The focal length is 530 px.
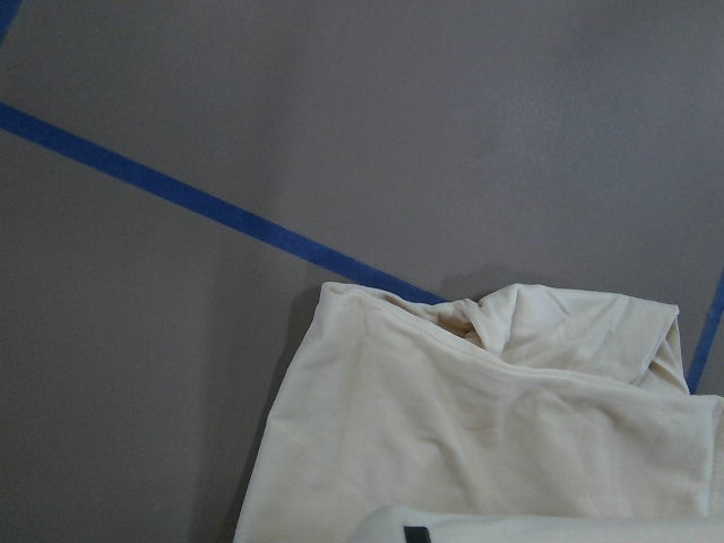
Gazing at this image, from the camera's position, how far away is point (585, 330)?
0.286 m

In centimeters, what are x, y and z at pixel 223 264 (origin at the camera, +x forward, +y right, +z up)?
(24.5, -6.5, 0.5)

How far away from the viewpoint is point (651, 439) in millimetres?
297

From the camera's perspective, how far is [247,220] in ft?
0.810

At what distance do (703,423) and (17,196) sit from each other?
377 millimetres

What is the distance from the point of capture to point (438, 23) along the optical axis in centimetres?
26.7

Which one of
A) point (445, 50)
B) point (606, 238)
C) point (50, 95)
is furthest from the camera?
point (606, 238)

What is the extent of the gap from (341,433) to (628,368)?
165 millimetres

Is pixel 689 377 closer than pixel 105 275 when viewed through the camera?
No

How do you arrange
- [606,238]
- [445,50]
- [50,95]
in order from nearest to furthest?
1. [50,95]
2. [445,50]
3. [606,238]

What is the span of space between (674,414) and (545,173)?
0.514 ft

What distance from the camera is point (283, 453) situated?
9.82 inches

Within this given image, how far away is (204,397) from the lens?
0.805ft

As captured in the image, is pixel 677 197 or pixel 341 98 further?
pixel 677 197

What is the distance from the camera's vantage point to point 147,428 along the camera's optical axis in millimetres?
240

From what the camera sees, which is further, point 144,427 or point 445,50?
point 445,50

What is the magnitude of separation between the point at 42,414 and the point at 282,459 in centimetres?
10.7

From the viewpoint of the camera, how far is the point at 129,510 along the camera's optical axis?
9.43 inches

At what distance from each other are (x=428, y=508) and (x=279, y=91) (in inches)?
8.65

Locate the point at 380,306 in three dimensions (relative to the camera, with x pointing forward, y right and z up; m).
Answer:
(0.257, 0.009, -0.015)

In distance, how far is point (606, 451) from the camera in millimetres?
290

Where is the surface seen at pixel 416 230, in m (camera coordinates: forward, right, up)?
(0.268, 0.028, 0.023)

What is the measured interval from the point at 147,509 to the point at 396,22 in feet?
0.859
